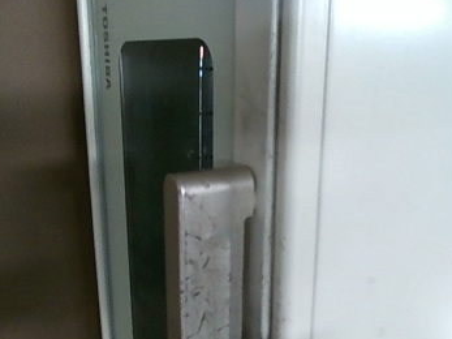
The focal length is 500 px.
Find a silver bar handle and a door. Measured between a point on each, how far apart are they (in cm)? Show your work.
Silver bar handle: pixel (209, 278), depth: about 16.0 cm
Door: pixel (147, 161), depth: about 23.0 cm
Difference across the image: about 5.8 cm
Depth difference = 23.0 - 16.0 = 7.0 cm
Straight-line distance = sqrt(difference across the image^2 + depth difference^2) = sqrt(5.8^2 + 7.0^2) = 9.1 cm
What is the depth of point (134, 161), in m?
0.244
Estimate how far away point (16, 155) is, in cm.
28.8
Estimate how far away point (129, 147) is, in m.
0.246
